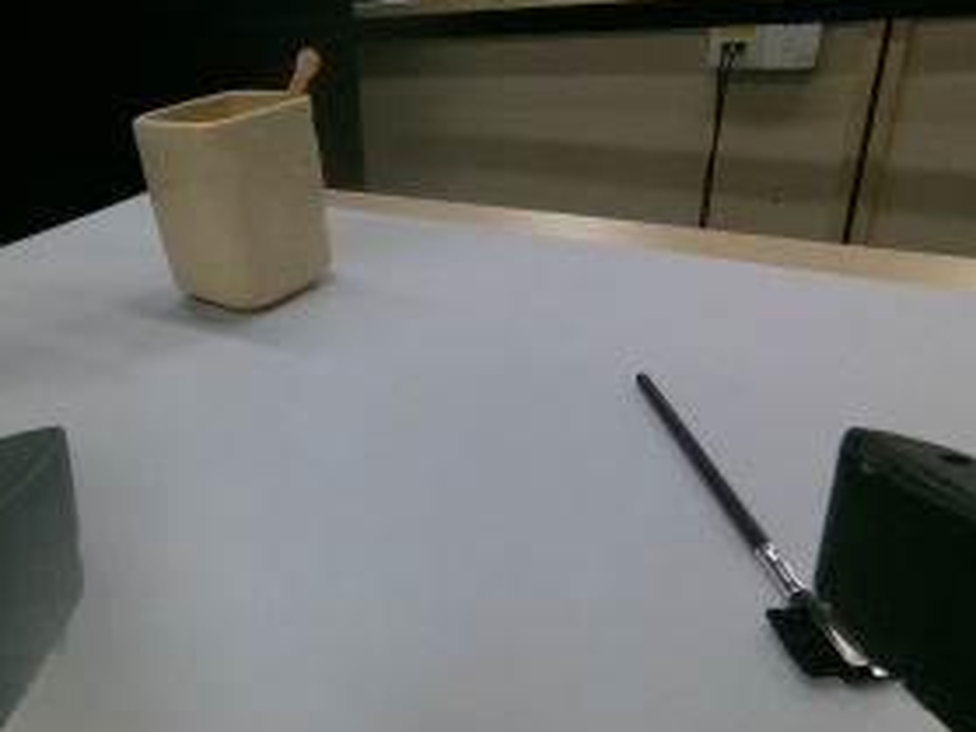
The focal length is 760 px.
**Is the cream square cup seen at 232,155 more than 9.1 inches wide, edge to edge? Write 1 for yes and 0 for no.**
0

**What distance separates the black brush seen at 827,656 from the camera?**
The black brush seen at 827,656 sits 7.9 inches from the camera.

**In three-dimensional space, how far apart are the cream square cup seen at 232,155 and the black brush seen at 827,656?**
The distance of the cream square cup seen at 232,155 from the black brush seen at 827,656 is about 13.4 inches.

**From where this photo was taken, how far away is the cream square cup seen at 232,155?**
The estimated depth of the cream square cup seen at 232,155 from the camera is 15.7 inches.

